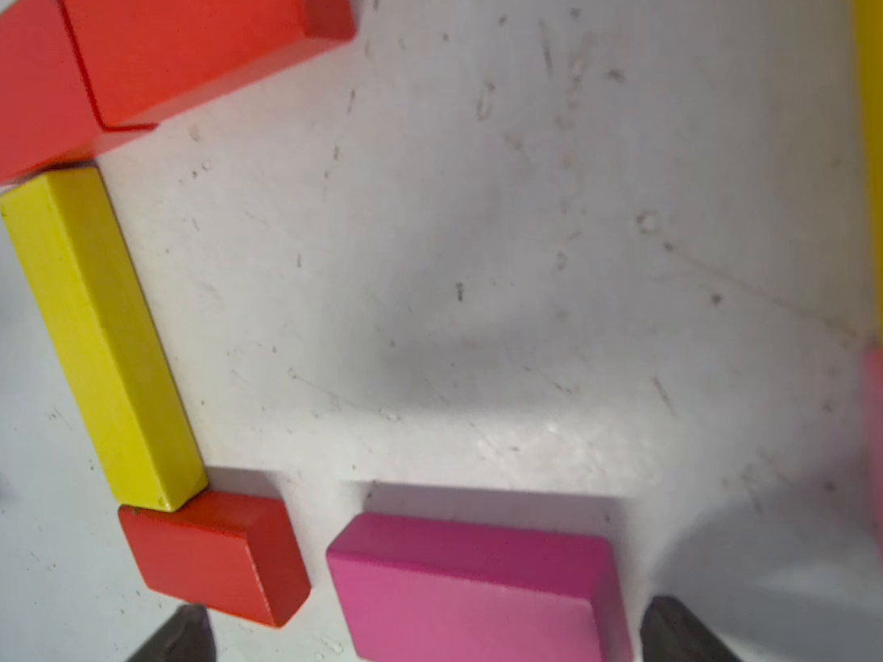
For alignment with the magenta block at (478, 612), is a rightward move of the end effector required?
yes
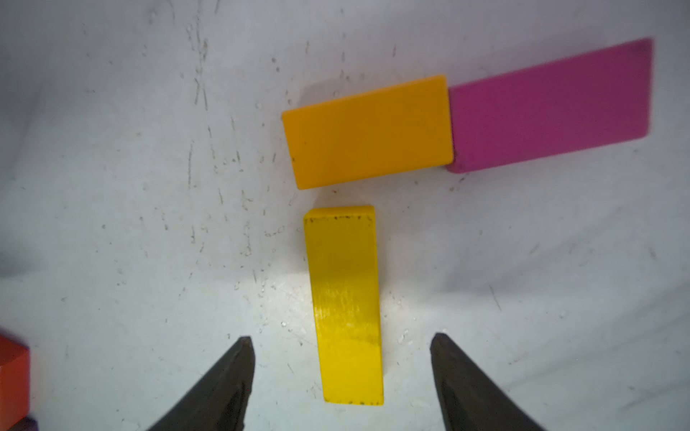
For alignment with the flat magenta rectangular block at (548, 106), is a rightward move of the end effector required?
yes
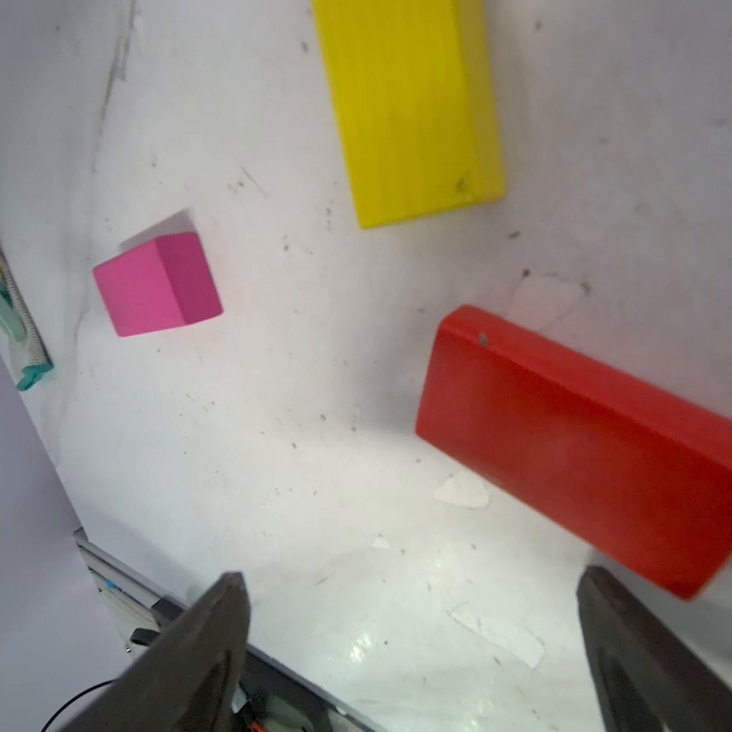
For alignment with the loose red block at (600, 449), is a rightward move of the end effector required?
yes
